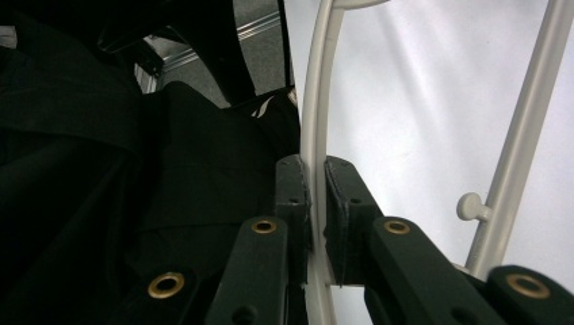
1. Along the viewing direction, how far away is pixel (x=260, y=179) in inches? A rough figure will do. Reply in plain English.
Seen from the camera, pixel (x=260, y=179) lies at a depth of 11 in.
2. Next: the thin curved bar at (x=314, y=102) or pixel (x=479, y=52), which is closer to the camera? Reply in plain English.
Out of the thin curved bar at (x=314, y=102) and pixel (x=479, y=52), closest to the camera is the thin curved bar at (x=314, y=102).
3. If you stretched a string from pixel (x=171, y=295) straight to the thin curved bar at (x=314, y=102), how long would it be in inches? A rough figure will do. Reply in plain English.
distance from pixel (x=171, y=295) to the thin curved bar at (x=314, y=102) is roughly 3 in
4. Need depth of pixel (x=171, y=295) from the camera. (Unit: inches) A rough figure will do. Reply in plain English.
From where the picture was taken, pixel (x=171, y=295) is about 2 in away.
